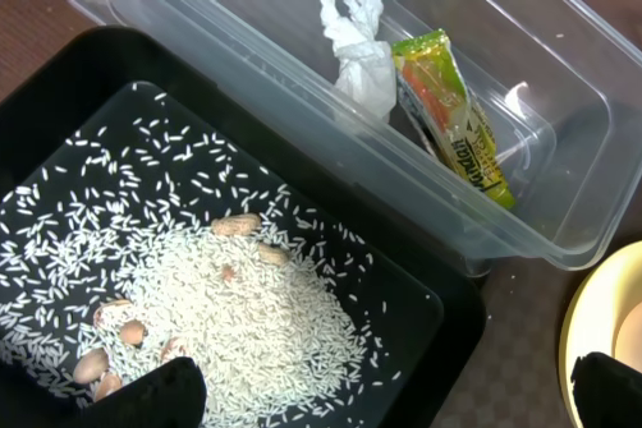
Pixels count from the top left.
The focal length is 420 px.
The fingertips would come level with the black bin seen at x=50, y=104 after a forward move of 0.153 meters.
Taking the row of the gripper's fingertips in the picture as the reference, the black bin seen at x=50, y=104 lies above it.
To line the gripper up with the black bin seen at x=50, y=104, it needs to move 0.175 meters left.
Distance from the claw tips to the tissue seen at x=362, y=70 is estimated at 0.205 meters.
